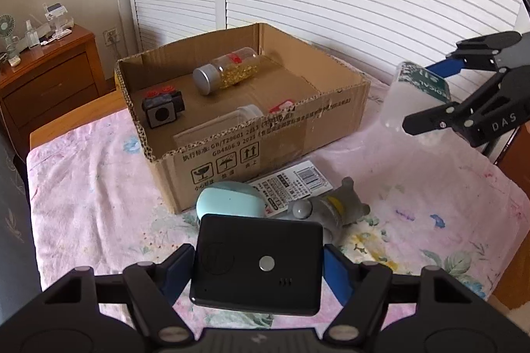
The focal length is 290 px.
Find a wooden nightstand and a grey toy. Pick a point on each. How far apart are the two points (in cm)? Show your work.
Wooden nightstand: pixel (56, 77), depth ≈ 83.3 cm
Grey toy: pixel (335, 208), depth ≈ 24.1 cm
Offset across the image ≈ 92.1 cm
Depth offset = 83.3 - 24.1 = 59.2 cm
Straight-line distance = sqrt(offset across the image^2 + depth offset^2) = sqrt(92.1^2 + 59.2^2) = 109.5 cm
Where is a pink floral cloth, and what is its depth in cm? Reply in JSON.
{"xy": [445, 208], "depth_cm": 28.2}
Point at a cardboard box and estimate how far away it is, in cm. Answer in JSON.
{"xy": [329, 95], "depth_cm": 27.5}
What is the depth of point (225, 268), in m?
0.128
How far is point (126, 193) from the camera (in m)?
0.291
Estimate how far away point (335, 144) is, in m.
0.344
